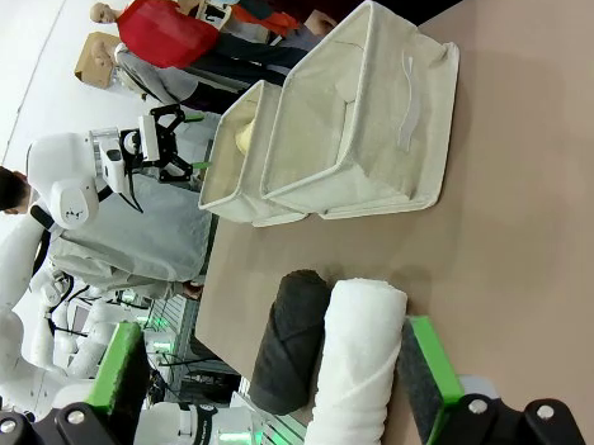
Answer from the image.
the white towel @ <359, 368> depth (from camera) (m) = 0.458
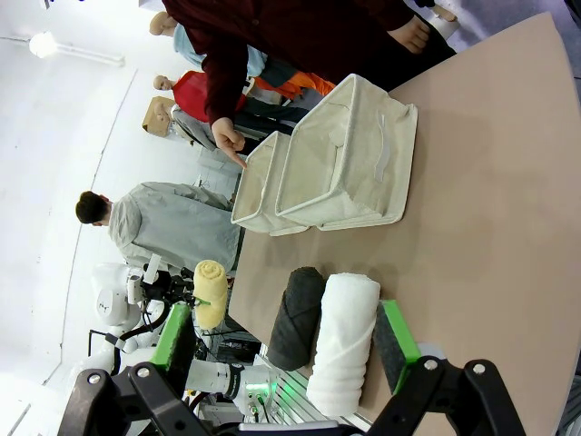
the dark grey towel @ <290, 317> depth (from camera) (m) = 0.623
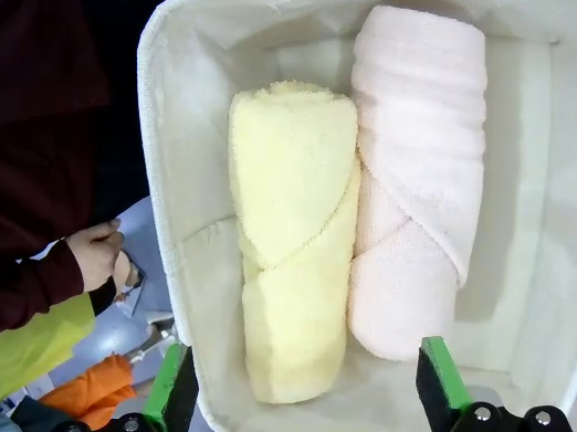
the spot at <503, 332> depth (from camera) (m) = 0.271
